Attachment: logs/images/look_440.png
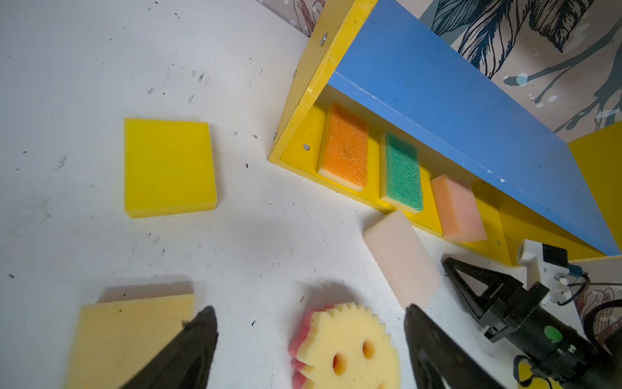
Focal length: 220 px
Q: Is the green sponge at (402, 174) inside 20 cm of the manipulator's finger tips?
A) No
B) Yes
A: A) No
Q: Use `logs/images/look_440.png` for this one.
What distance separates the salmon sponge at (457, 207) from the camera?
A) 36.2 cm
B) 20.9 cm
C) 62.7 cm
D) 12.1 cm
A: A) 36.2 cm
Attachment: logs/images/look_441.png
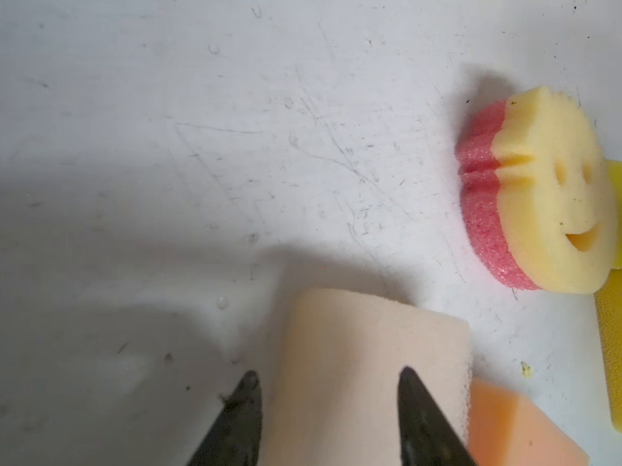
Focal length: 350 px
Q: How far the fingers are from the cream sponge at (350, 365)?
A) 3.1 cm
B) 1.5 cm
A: B) 1.5 cm
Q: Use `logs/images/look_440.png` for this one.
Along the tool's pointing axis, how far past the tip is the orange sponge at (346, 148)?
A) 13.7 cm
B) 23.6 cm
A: B) 23.6 cm
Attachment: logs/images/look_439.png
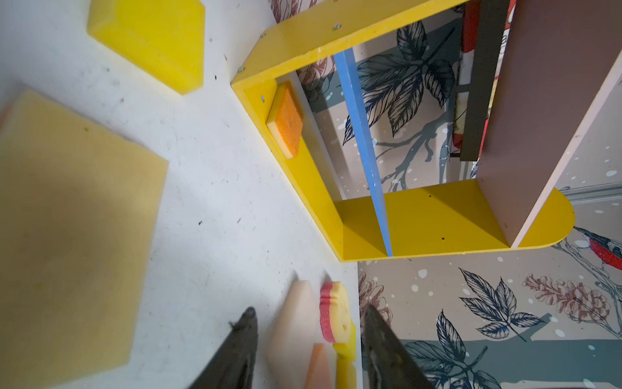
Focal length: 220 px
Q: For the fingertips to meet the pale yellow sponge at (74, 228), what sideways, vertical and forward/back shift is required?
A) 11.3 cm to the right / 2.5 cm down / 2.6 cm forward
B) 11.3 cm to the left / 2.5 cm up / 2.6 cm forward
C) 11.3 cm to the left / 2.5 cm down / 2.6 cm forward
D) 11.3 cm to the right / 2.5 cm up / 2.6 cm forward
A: B) 11.3 cm to the left / 2.5 cm up / 2.6 cm forward
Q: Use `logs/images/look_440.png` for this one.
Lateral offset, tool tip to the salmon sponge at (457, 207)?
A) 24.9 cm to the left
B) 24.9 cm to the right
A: B) 24.9 cm to the right
